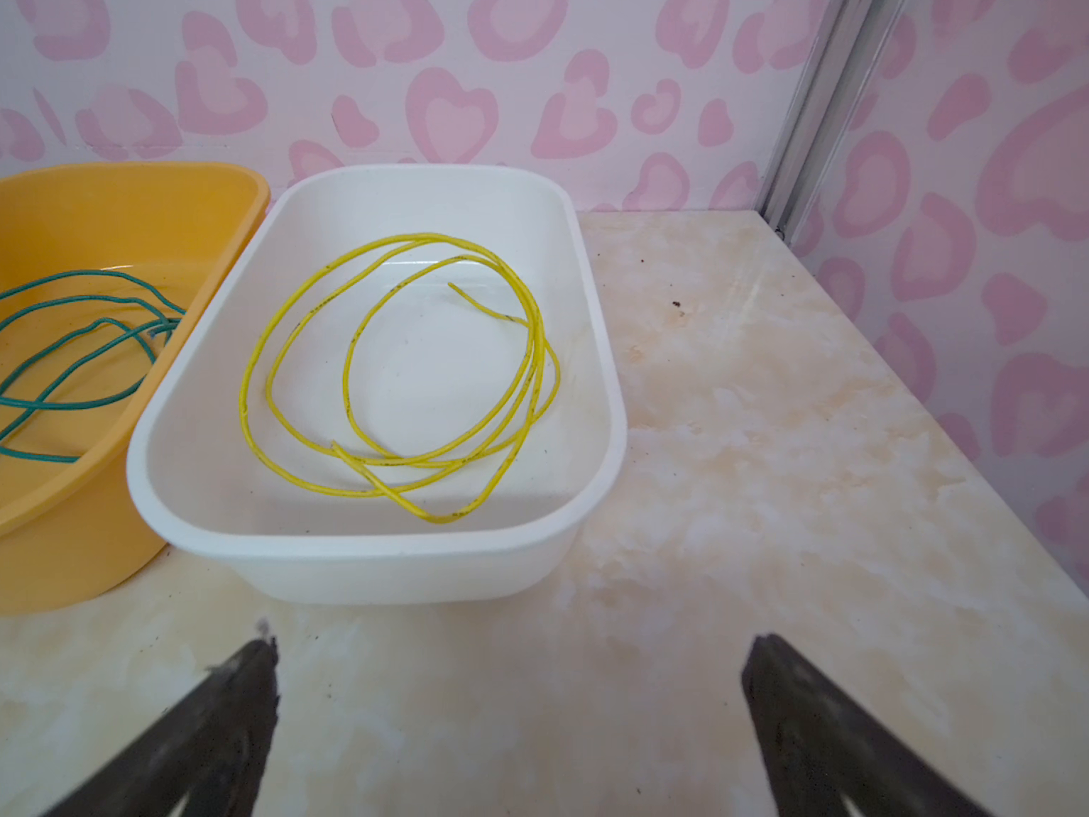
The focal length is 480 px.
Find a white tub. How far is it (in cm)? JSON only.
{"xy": [318, 549], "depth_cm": 13.1}
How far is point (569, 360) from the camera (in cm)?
23.7
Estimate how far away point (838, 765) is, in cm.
6.9
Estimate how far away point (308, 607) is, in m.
0.18
